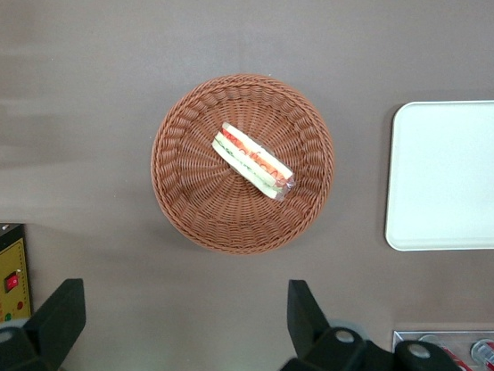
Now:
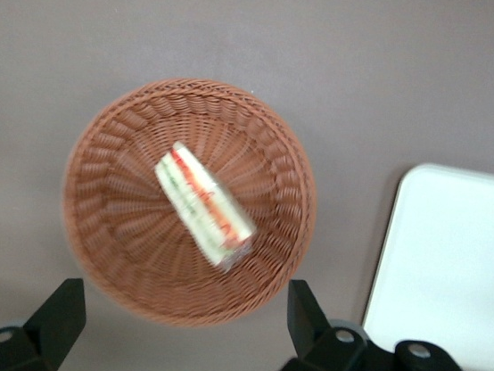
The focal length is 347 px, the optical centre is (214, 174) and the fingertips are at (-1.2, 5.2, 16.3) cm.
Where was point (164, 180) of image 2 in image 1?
[221, 151]
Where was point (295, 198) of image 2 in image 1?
[317, 146]
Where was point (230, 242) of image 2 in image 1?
[279, 181]
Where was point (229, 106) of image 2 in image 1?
[257, 89]
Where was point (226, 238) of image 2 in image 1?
[276, 179]
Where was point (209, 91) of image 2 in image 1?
[241, 82]
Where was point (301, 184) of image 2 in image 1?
[319, 134]
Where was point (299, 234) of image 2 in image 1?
[324, 171]
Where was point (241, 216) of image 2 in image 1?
[282, 164]
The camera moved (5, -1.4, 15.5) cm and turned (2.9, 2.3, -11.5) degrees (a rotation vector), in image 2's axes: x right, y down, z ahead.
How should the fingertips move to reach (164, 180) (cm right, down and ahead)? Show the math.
In image 1: (221, 151)
Lens distortion: small
Without the rotation = (221, 151) rotated by (-2.9, -2.3, 11.5) degrees = (210, 169)
Shift in x = 210 - 164 = 46 px
Pixels from centre = 210 - 214 = -4 px
Depth = (focal length × move right - pixels from centre × move ahead) / shift = (347 × 5 - (-4) × 15.5) / 46 = (1735 - (-62)) / 46 = 1797 / 46 = 39.1 cm
Right of the camera = (x - centre x) × depth / focal length = (164 - 214) × 39.1 / 347 = -5.6 cm
Down from the camera = (y - centre y) × depth / focal length = (180 - 174) × 39.1 / 347 = 0.7 cm
From the fingertips = (right, down, depth) - fingertips = (-5.6, 0.7, 39.1) - (-1.2, 5.2, 16.3) = (-4.4, -4.5, 22.8) cm
Between the fingers? no
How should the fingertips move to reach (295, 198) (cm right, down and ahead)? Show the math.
In image 1: (317, 146)
Lens distortion: small
Without the rotation = (317, 146) rotated by (-2.9, -2.3, 11.5) degrees = (304, 183)
Shift in y = 183 - 198 = -15 px
Pixels from centre = 183 - 174 = 9 px
Depth = (focal length × move down - pixels from centre × move ahead) / shift = (347 × (-1.4) - 9 × 15.5) / (-15) = (-485.8 - 139.5) / (-15) = -625.3 / (-15) = 41.7 cm
Right of the camera = (x - centre x) × depth / focal length = (295 - 214) × 41.7 / 347 = 9.7 cm
Down from the camera = (y - centre y) × depth / focal length = (198 - 174) × 41.7 / 347 = 2.9 cm
From the fingertips = (right, down, depth) - fingertips = (9.7, 2.9, 41.7) - (-1.2, 5.2, 16.3) = (10.9, -2.3, 25.4) cm
Between the fingers? no
